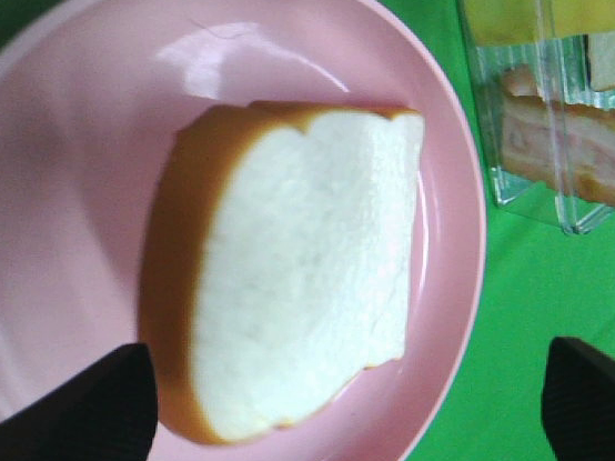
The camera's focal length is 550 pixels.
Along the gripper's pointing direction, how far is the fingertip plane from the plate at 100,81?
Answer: Approx. 6.5 cm.
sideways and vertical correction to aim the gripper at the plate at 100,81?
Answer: 7.1 cm to the left, then 5.7 cm up.
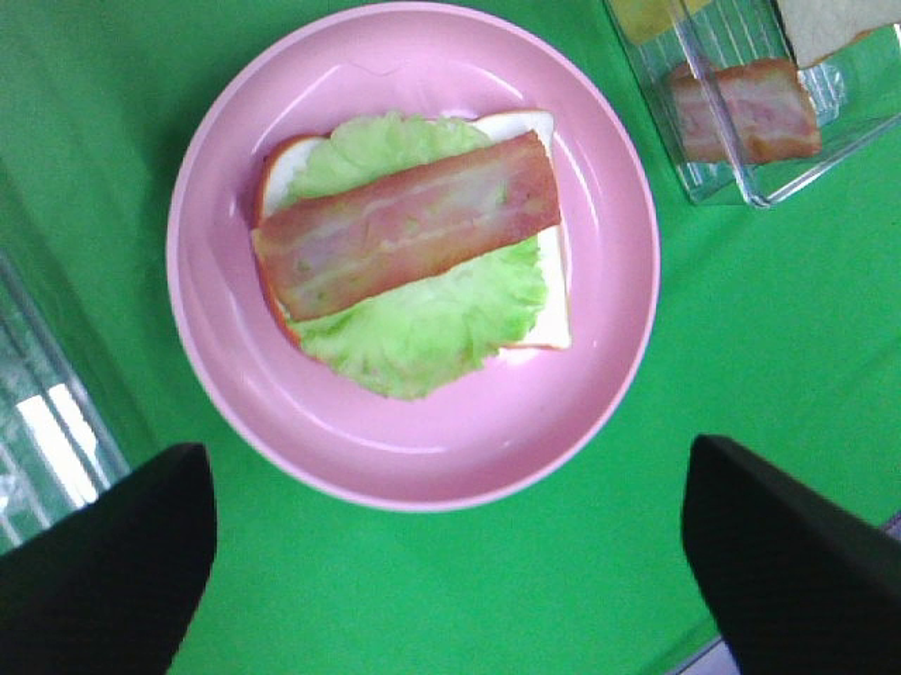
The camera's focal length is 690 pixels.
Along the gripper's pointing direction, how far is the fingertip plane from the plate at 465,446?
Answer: Approx. 16.6 cm.
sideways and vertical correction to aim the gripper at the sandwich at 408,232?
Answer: 1.3 cm to the left, then 0.2 cm up.
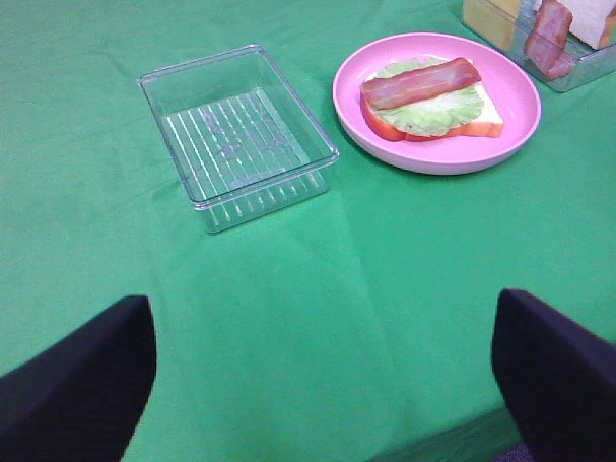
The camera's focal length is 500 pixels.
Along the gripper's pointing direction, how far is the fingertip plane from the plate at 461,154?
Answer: Approx. 37.6 cm.
